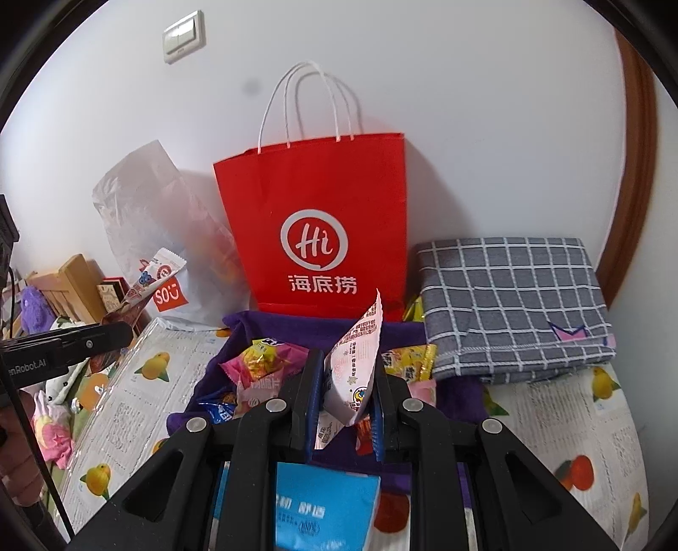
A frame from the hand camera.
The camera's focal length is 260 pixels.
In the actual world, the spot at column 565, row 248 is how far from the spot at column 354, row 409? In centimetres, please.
47.6
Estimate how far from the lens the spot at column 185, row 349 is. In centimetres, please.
38.6
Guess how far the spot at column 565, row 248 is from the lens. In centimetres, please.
33.5
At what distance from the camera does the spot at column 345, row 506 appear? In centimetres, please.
15.5
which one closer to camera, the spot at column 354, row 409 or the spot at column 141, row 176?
spot at column 354, row 409
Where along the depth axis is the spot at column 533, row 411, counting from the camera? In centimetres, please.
24.1
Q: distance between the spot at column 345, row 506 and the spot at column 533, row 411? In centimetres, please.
25.5
